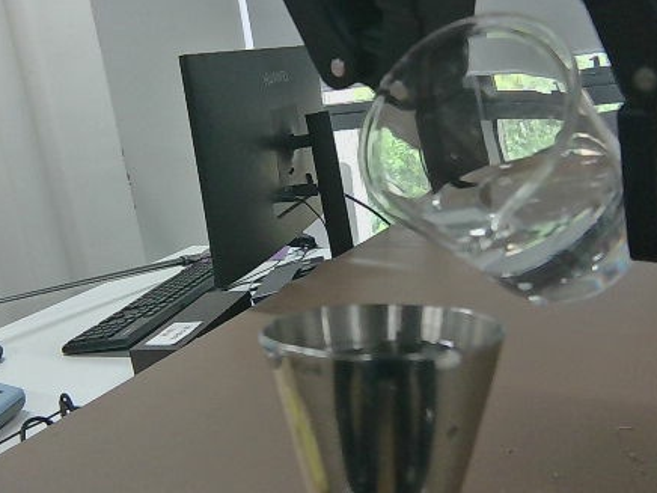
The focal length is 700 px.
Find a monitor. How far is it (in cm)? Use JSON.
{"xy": [267, 174], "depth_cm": 110.3}
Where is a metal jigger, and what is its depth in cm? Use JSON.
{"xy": [385, 385], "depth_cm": 10.8}
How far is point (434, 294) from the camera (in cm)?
89.7
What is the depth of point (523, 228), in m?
0.154
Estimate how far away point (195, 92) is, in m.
0.906
